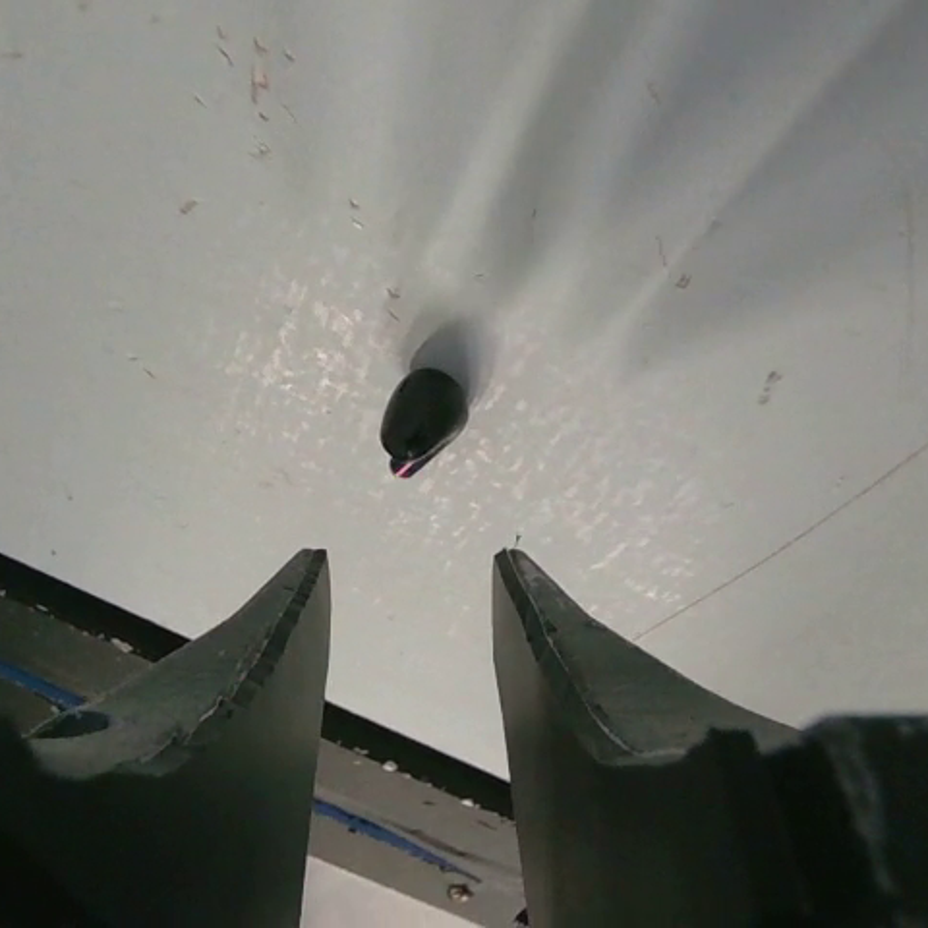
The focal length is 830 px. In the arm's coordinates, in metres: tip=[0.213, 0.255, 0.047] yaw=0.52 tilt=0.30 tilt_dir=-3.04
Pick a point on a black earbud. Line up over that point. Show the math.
Black earbud: at (422, 416)
Where the gripper would land: (458, 437)
Error right in the picture ≈ -0.005 m
Error up in the picture ≈ 0.014 m
Picture right, in the arm's axes = (cos(yaw), sin(yaw)) = (cos(0.52), sin(0.52)) = (0.868, 0.497)
Picture up, in the arm's axes = (-sin(yaw), cos(yaw)) = (-0.497, 0.868)
Move = error right × picture right + error up × picture up = -0.005 × (0.868, 0.497) + 0.014 × (-0.497, 0.868) = (-0.011, 0.010) m
Target = tip + move = (0.213, 0.255) + (-0.011, 0.010) = (0.202, 0.265) m
Length of the move = √((-0.011)² + 0.010²) = 0.015 m
Lined up to begin with (within 0.02 m)? 0.015 < 0.02, so yes
